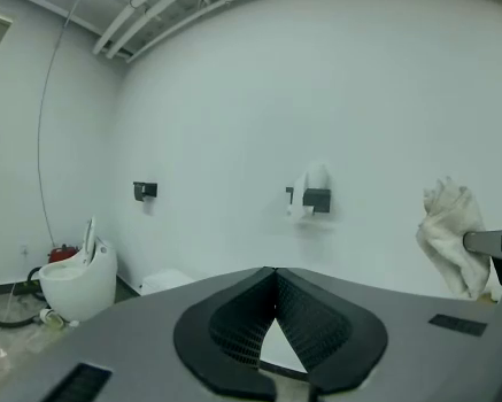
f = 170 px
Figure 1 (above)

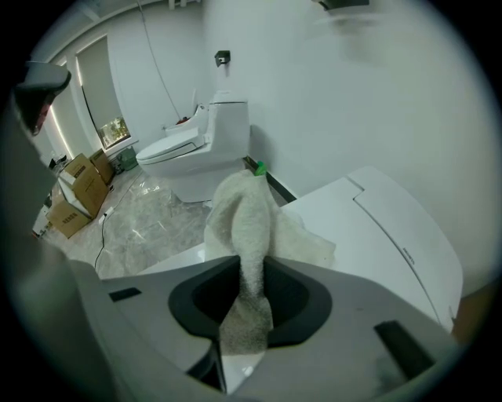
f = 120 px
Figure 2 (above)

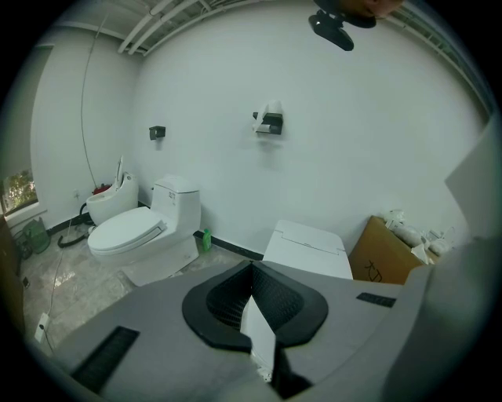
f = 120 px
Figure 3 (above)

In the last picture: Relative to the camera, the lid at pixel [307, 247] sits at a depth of 20.4 inches.
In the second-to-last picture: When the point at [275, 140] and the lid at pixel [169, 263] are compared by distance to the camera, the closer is the lid at pixel [169, 263].
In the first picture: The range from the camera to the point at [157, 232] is 49.3 inches.
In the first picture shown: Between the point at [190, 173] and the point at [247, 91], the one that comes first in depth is the point at [247, 91].
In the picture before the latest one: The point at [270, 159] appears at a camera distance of 33.8 inches.
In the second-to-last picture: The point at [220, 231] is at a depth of 4.6 inches.
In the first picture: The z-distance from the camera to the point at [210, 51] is 38.4 inches.
